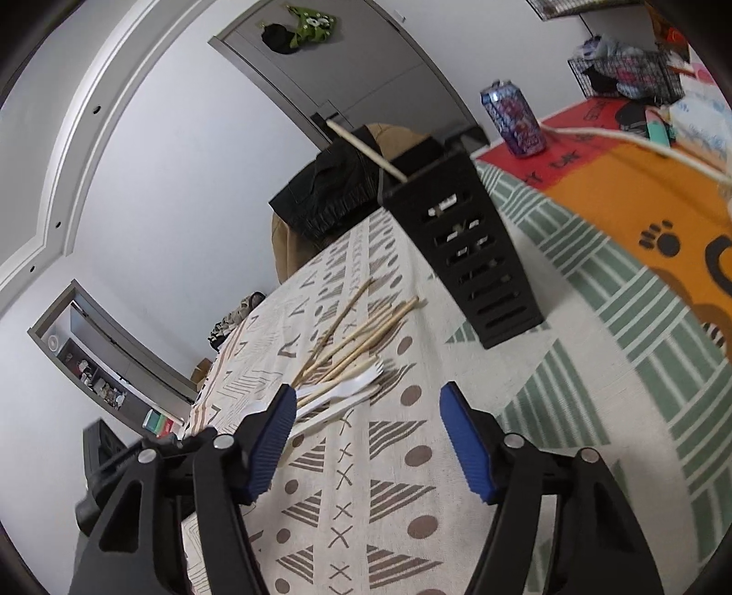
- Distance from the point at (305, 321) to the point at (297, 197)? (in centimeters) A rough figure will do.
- My estimate is 39 centimeters.
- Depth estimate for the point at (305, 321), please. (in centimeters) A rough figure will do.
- The point at (305, 321) sits about 39 centimeters away.
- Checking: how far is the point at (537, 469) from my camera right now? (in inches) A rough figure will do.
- It's about 2 inches away.
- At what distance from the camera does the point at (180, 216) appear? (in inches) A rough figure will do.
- Somewhere near 63 inches.
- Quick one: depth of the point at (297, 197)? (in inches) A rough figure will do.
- Somewhere near 25 inches.
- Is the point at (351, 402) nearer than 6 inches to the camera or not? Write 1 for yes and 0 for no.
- 0
